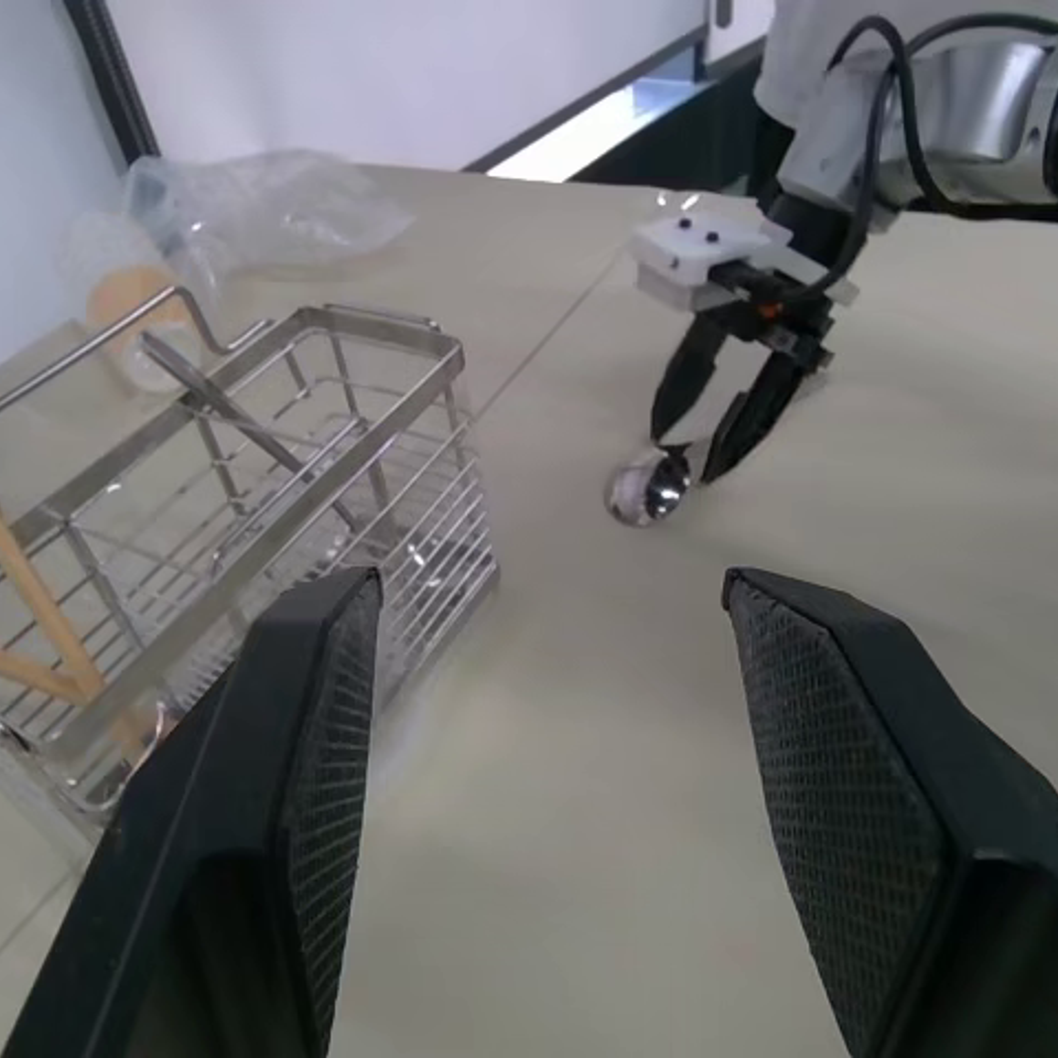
Judging by the image, how wide do you think the small shiny metal spoon is? Best guess: 42 mm.
Estimate the camera's range to the small shiny metal spoon. 422 mm from the camera.
